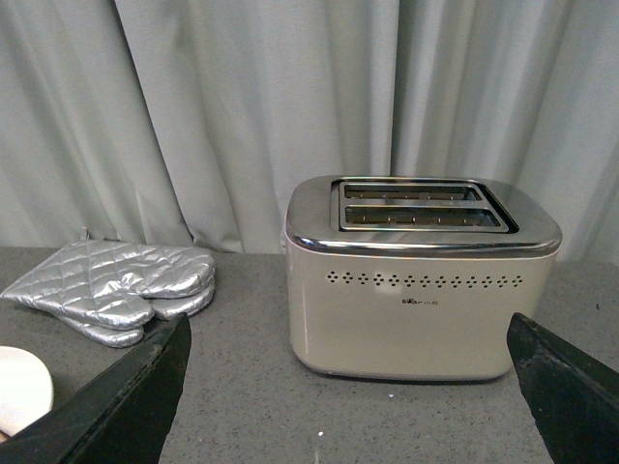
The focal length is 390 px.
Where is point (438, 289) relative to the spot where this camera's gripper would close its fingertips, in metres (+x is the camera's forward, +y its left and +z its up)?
(0.237, -0.105, -0.024)

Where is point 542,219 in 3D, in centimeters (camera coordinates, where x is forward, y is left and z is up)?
(35.5, -21.5, 1.5)

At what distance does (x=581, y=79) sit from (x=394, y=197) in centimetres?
33.0

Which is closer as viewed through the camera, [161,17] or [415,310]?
[415,310]

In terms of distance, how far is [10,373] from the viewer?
1.267ft

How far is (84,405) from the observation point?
0.219ft

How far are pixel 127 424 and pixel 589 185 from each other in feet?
2.180

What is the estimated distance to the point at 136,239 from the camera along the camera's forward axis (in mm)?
646

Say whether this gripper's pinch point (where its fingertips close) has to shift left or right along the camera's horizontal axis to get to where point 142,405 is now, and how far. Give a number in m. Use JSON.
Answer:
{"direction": "left", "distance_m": 0.041}

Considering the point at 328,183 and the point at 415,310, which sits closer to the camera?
the point at 415,310

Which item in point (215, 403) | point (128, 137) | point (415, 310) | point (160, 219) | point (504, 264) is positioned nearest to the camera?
point (504, 264)

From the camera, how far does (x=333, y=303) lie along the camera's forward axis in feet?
1.169

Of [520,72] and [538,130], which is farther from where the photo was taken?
[538,130]

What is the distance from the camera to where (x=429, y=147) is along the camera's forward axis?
556 mm

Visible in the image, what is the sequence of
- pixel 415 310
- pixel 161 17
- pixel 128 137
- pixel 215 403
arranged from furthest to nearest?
pixel 128 137
pixel 161 17
pixel 215 403
pixel 415 310

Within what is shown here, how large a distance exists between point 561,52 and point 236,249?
546mm

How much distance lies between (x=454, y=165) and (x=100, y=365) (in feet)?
1.794

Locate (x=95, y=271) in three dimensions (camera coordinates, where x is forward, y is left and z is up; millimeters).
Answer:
(532, 299, -48)

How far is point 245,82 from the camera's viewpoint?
515 mm

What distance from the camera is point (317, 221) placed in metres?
0.353

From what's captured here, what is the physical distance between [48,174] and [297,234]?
47.7 centimetres

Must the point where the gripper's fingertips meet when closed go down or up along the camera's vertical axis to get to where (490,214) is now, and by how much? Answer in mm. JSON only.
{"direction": "up", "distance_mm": 44}

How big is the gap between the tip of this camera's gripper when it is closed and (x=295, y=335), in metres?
0.322

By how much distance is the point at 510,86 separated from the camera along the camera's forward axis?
0.498 metres

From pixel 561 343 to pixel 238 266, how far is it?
549mm

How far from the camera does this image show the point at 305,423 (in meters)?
0.378

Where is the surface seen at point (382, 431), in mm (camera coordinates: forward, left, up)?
(370, -70, -189)
